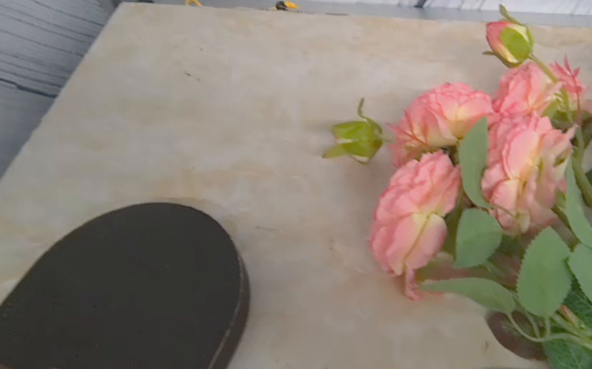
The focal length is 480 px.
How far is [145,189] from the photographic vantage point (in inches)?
13.12

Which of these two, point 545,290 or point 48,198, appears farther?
point 48,198

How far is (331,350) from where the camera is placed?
252 mm

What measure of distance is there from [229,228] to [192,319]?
0.063 meters

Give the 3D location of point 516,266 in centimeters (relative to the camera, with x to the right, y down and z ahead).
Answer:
(11.2, 3.9, 22.6)

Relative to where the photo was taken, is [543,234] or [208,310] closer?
[543,234]

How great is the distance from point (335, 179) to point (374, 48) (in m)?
0.131

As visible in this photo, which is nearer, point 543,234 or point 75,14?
point 543,234

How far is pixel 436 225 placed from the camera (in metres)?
0.235

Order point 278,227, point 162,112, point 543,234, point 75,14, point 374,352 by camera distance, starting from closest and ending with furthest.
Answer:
point 543,234 → point 374,352 → point 278,227 → point 162,112 → point 75,14

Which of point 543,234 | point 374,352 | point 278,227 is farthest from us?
point 278,227

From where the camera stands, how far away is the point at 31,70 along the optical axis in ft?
1.381

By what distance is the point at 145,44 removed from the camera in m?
0.423

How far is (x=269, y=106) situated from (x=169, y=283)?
0.469 feet

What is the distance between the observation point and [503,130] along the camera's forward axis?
0.252 meters

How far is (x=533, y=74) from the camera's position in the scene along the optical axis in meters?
0.270

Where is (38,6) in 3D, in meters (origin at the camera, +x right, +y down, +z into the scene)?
(-0.193, -0.132, 0.426)

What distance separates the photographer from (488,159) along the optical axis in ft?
0.809

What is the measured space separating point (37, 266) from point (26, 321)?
0.030 metres

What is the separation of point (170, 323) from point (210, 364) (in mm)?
29

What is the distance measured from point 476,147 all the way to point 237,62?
8.54 inches

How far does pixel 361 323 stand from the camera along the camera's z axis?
257 millimetres

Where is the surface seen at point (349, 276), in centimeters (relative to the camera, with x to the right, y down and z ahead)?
(3.2, 4.8, 27.3)
